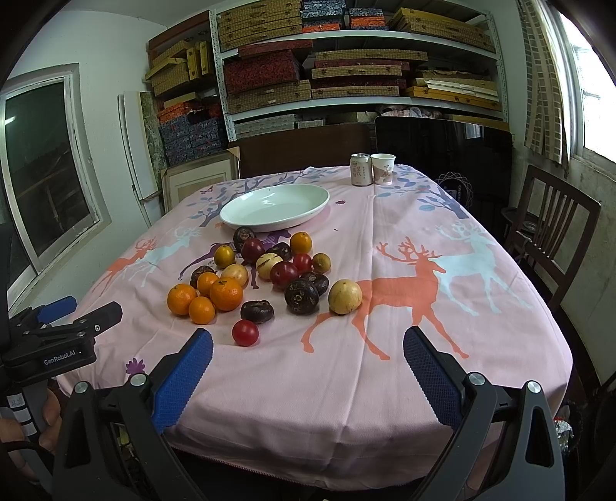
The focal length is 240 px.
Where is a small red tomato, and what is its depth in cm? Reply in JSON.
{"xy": [245, 333], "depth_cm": 24.2}
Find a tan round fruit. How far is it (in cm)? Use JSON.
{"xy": [345, 296], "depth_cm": 26.5}
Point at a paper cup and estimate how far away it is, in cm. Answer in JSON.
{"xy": [381, 160], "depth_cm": 59.9}
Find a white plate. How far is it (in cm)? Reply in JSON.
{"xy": [274, 207], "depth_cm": 58.4}
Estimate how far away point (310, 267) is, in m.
0.35
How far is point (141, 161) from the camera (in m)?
1.27
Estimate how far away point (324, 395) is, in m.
0.18
